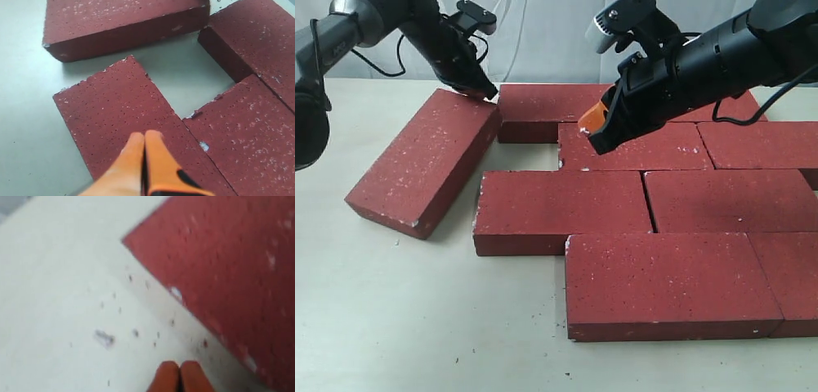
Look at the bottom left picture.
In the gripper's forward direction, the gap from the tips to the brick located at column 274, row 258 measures 5 centimetres.
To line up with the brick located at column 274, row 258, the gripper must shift right.
